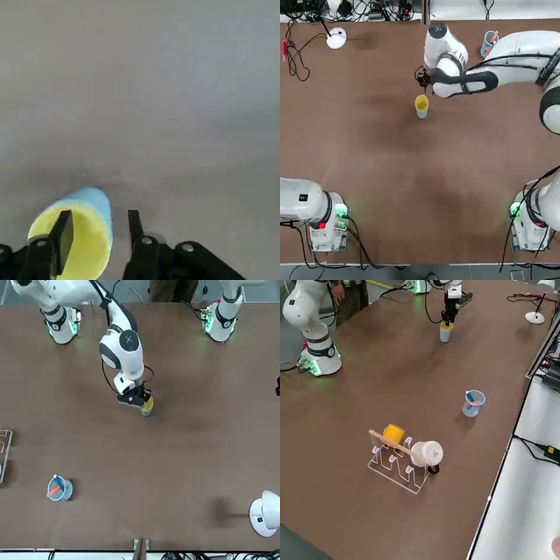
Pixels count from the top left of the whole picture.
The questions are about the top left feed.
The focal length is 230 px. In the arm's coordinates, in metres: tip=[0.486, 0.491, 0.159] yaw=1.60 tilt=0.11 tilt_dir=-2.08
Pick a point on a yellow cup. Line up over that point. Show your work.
Yellow cup: at (84, 235)
Spot straight below the gripper: (118, 173)
Gap right in the image ≈ -0.021 m
Gap up in the image ≈ -0.029 m
Image right, in the arm's axes = (cos(yaw), sin(yaw)) = (cos(1.60), sin(1.60)) = (-0.029, 1.000)
Image up, in the arm's axes = (-sin(yaw), cos(yaw)) = (-1.000, -0.029)
Move = gap right × image right + gap up × image up = -0.021 × (-0.029, 1.000) + (-0.029) × (-1.000, -0.029) = (0.030, -0.020) m
Target = tip + move = (0.486, 0.491) + (0.030, -0.020) = (0.516, 0.471) m
Length of the move = √(0.030² + (-0.020)²) = 0.036 m
Lined up already (within 0.02 m)? 0.036 ≥ 0.02, so no
